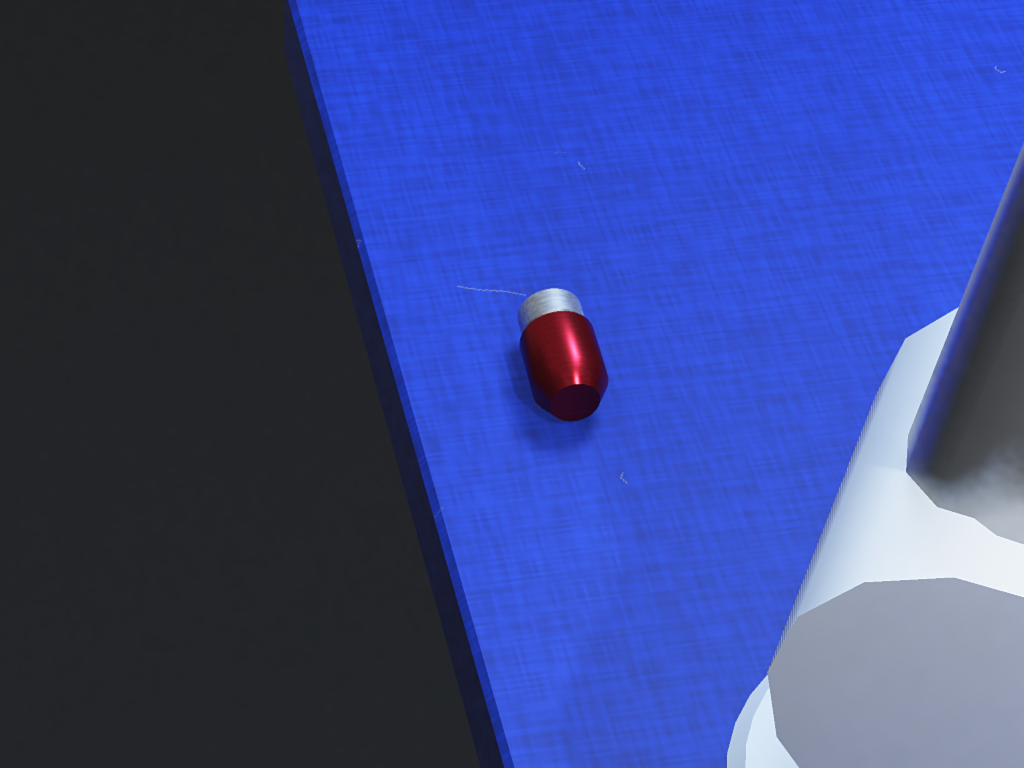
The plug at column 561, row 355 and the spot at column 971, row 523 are 9 inches apart.
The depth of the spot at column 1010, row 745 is 25 inches.
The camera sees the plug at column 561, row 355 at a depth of 33 inches.
